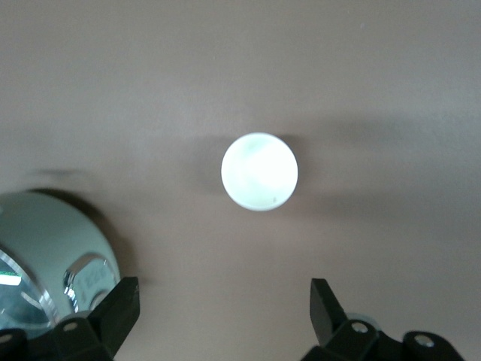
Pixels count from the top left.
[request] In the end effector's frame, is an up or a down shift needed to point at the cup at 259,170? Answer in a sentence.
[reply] For pointing at the cup at 259,170, the required vertical shift in the end effector's frame is up.
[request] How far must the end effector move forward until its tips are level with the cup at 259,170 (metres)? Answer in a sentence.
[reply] Moving straight along its axis, the tool tip reaches the level of the cup at 259,170 after 0.184 m.
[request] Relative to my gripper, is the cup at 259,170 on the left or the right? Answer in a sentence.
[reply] The lateral correction needed for the cup at 259,170 is to the right.
